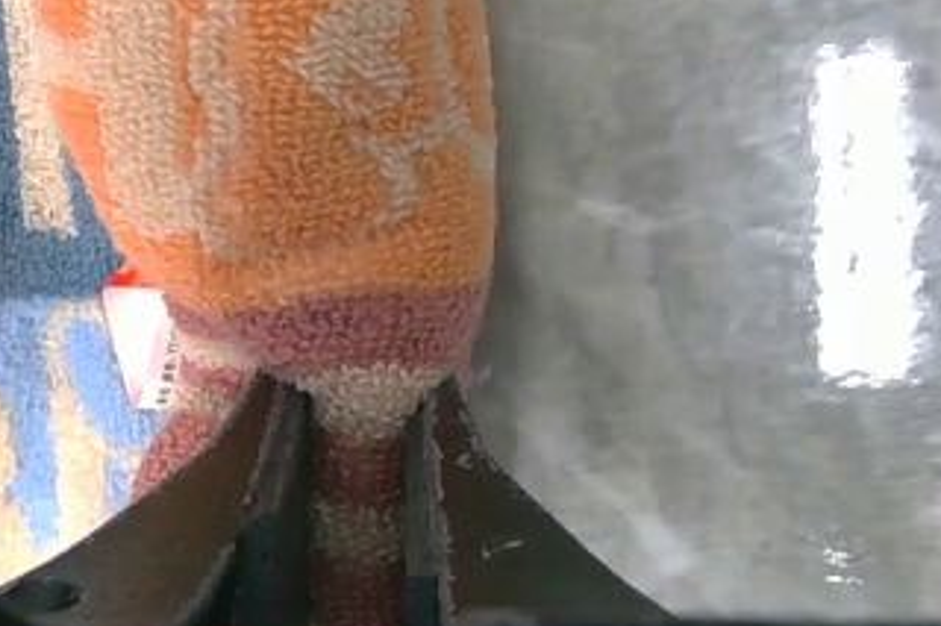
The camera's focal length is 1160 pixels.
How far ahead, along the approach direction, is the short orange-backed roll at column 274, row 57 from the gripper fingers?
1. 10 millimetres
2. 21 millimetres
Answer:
1
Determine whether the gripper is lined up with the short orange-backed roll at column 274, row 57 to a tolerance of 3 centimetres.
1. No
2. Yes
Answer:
1
